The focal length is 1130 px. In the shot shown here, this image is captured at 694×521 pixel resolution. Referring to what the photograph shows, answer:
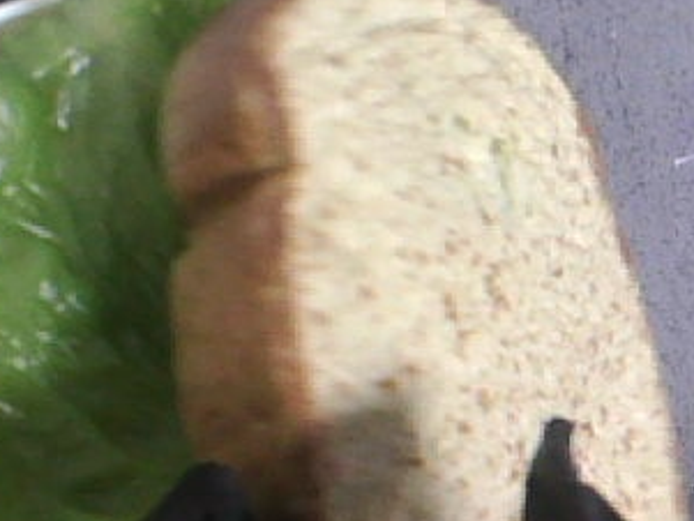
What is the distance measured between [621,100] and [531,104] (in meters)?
0.19

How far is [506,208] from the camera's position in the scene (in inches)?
6.59

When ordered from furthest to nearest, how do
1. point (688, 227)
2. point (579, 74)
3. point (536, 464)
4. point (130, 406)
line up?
point (688, 227) > point (579, 74) > point (130, 406) > point (536, 464)

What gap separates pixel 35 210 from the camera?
0.484 feet

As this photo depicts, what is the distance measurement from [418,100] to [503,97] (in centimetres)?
2.4

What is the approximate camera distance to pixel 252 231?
0.13 m

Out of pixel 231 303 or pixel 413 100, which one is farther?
pixel 413 100

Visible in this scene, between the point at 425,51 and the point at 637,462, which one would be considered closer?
the point at 425,51

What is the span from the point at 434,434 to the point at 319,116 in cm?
4.2

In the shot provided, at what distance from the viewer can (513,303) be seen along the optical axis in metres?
0.16

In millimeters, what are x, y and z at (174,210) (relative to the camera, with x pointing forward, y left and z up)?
(151, 23, 6)

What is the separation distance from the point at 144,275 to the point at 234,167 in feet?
0.08

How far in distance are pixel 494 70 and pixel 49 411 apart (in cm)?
8.4

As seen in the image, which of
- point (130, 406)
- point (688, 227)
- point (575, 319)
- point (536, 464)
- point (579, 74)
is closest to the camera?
point (536, 464)

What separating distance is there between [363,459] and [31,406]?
0.139 feet

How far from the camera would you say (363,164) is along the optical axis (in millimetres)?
143

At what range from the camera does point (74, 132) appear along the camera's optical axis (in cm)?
15.2

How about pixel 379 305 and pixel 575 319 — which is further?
pixel 575 319

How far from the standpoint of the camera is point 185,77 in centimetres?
14.0

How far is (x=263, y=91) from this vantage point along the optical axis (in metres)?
0.13

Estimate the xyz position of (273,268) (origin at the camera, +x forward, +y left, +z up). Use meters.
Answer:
(0.128, 0.008, -0.001)

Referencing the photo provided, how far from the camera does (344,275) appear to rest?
135 mm

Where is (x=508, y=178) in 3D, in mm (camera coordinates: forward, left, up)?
(170, -24, 12)
